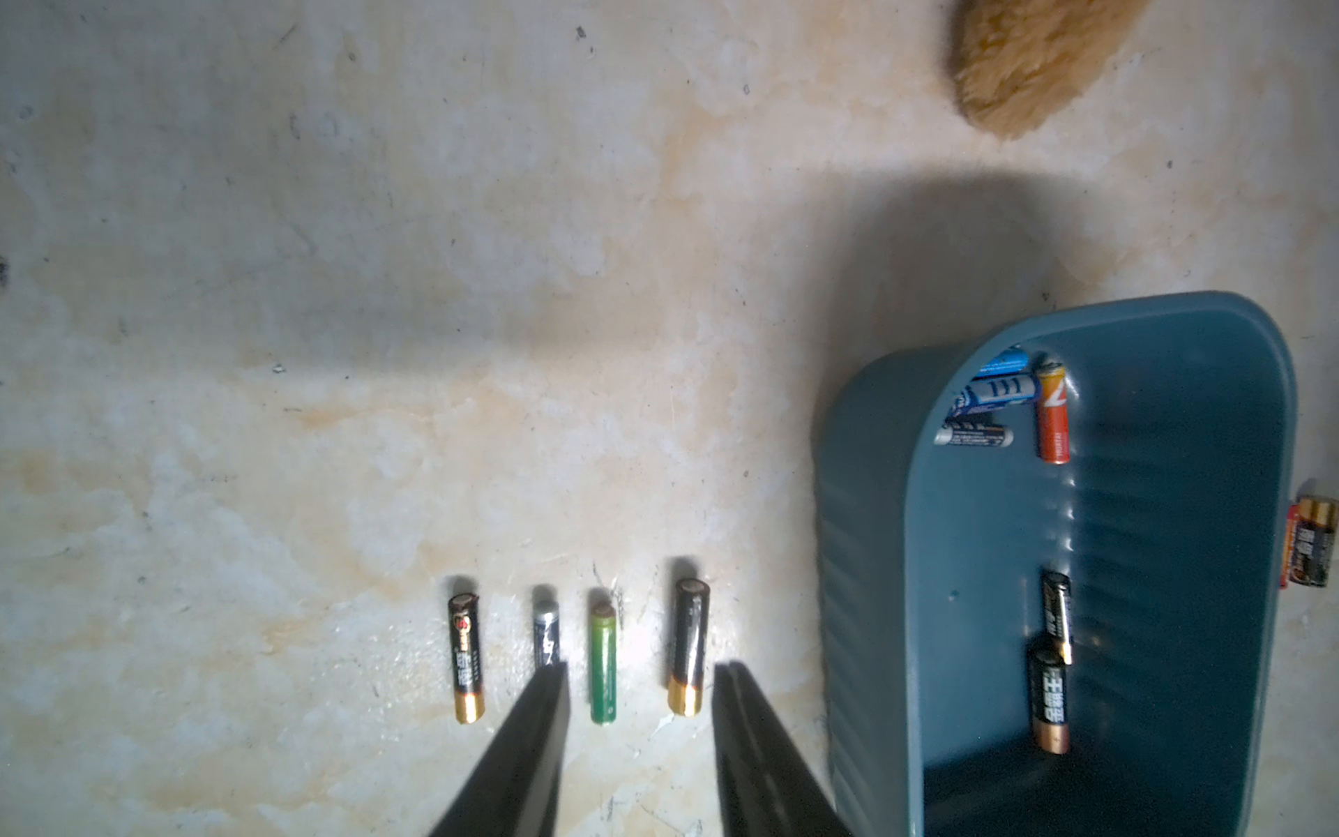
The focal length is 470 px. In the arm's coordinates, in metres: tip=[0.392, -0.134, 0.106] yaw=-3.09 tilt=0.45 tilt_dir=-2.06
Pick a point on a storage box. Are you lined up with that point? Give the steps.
Storage box: pixel (1194, 506)
Going straight down, the gripper lands at: (597, 538)
Offset right in the image ≈ 0.243 m
Offset up in the image ≈ 0.006 m
Image right, in the arm's axes = (cos(yaw), sin(yaw)) = (cos(-3.09), sin(-3.09)) = (-0.999, -0.052)
Image up, in the arm's axes = (-sin(yaw), cos(yaw)) = (0.052, -0.999)
Move = offset right × image right + offset up × image up = 0.243 × (-0.999, -0.052) + 0.006 × (0.052, -0.999) = (-0.242, -0.019) m
Goal = tip + move = (0.392, -0.134) + (-0.242, -0.019) = (0.150, -0.153) m
Length of the move = √((-0.242)² + (-0.019)²) = 0.243 m
Lined up (within 0.02 m)? 0.243 ≥ 0.02, so no
